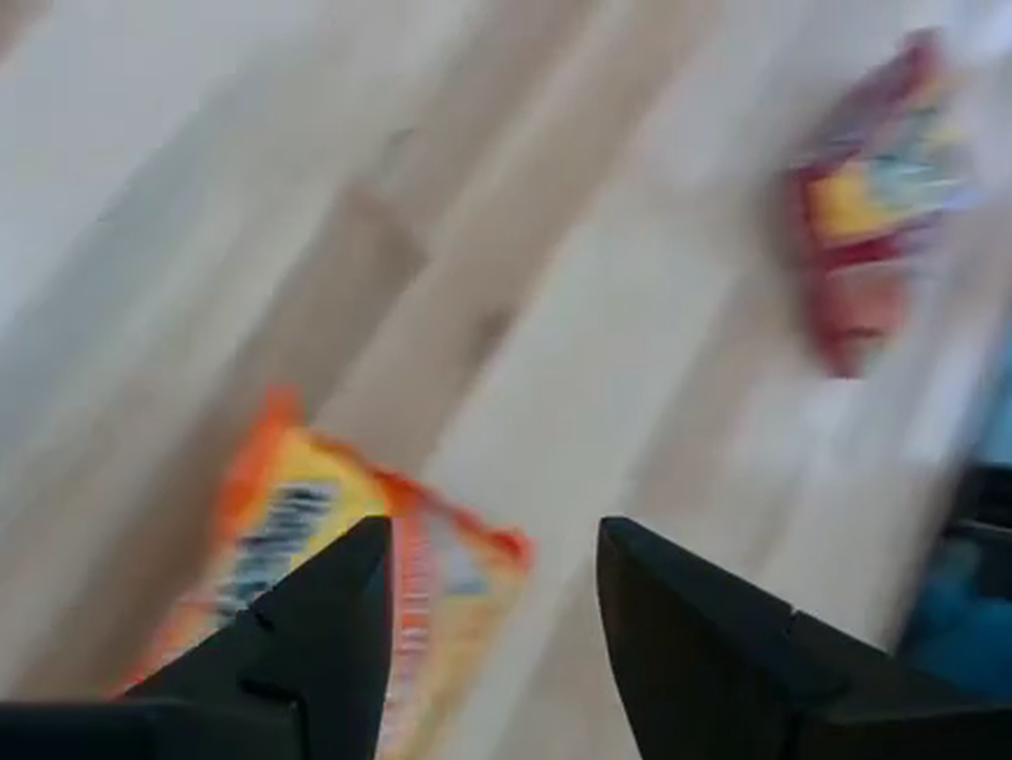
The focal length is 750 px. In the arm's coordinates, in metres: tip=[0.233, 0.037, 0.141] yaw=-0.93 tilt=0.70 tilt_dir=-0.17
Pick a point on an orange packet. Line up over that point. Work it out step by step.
Orange packet: pixel (306, 532)
Where the gripper would land: (260, 535)
Error right in the picture ≈ 0.012 m
Error up in the picture ≈ 0.001 m
Picture right, in the arm's axes = (cos(yaw), sin(yaw)) = (cos(-0.93), sin(-0.93)) = (0.598, -0.802)
Picture up, in the arm's axes = (-sin(yaw), cos(yaw)) = (0.802, 0.598)
Move = error right × picture right + error up × picture up = 0.012 × (0.598, -0.802) + 0.001 × (0.802, 0.598) = (0.008, -0.009) m
Goal = tip + move = (0.233, 0.037) + (0.008, -0.009) = (0.241, 0.028) m
Distance to move = √(0.008² + (-0.009)²) = 0.012 m
Lined up to begin with (within 0.02 m)? 0.012 < 0.02, so yes
